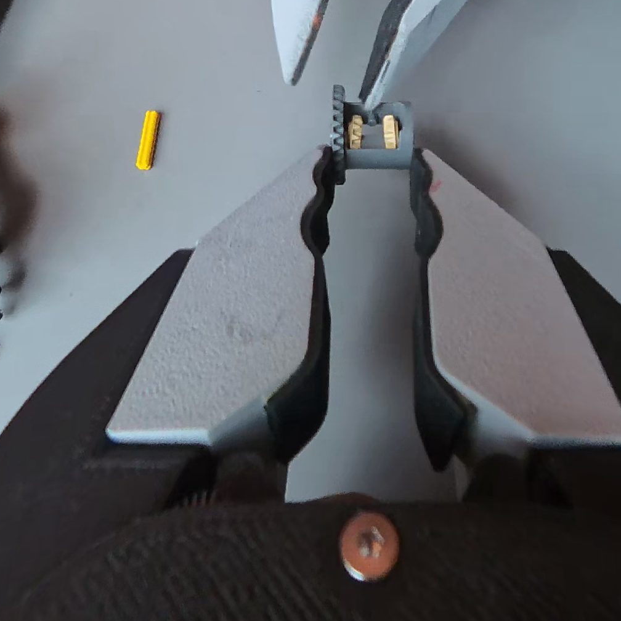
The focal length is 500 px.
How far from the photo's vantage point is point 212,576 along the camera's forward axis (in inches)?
2.21

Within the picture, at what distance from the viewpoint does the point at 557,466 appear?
0.063 meters

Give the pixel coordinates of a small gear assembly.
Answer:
(369, 133)

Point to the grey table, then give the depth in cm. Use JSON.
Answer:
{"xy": [142, 44], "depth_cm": 19.2}

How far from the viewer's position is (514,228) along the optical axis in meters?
0.094

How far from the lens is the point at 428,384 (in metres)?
0.075

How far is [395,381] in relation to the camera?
16.4cm

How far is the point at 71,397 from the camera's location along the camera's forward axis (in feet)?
0.254
